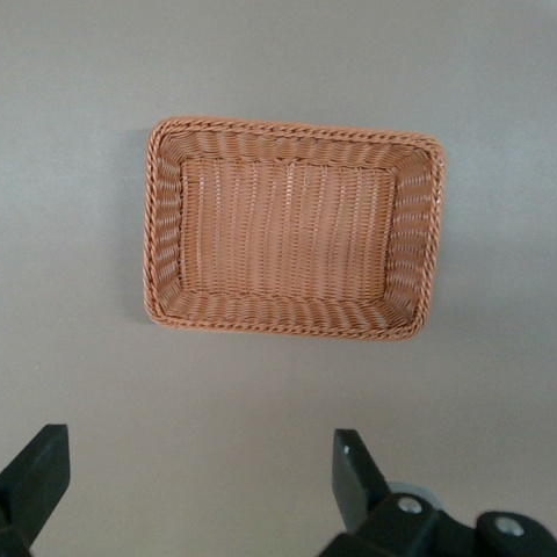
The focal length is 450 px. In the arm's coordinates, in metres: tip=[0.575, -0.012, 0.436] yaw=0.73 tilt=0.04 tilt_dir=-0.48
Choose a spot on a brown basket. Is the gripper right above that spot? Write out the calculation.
Brown basket: pixel (294, 229)
Going straight down, the gripper lands at: (217, 288)
Offset right in the image ≈ 0.102 m
Offset up in the image ≈ 0.076 m
Image right, in the arm's axes = (cos(yaw), sin(yaw)) = (cos(0.73), sin(0.73)) = (0.745, 0.667)
Image up, in the arm's axes = (-sin(yaw), cos(yaw)) = (-0.667, 0.745)
Move = offset right · image right + offset up · image up = 0.102 · (0.745, 0.667) + 0.076 · (-0.667, 0.745) = (0.025, 0.125) m
New position = tip + move = (0.575, -0.012) + (0.025, 0.125) = (0.600, 0.113) m
Length of the move = √(0.025² + 0.125²) = 0.127 m
Lined up (within 0.02 m)? 0.127 ≥ 0.02, so no
